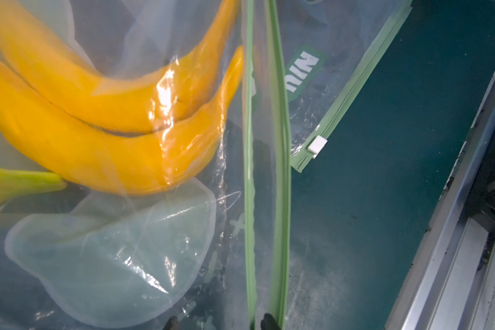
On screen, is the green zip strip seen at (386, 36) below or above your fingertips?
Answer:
Above.
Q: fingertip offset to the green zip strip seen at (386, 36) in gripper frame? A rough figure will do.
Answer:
Right 7 in, up 5 in, forward 9 in.
